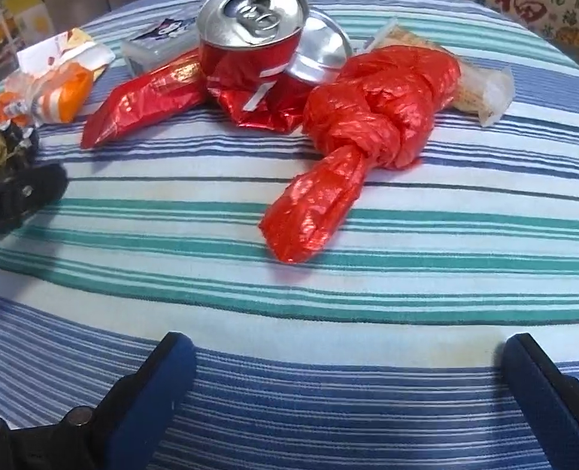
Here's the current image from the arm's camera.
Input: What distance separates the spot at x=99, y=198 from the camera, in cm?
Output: Maybe 16.7 cm.
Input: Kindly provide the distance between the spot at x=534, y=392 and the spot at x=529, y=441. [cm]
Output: ~2.5 cm
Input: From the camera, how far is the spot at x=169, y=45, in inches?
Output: 7.6 in from the camera.
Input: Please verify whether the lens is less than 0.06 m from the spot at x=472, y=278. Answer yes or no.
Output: No
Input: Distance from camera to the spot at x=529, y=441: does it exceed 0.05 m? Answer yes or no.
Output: Yes
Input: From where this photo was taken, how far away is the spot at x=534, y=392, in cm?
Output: Somewhere near 7.4 cm.
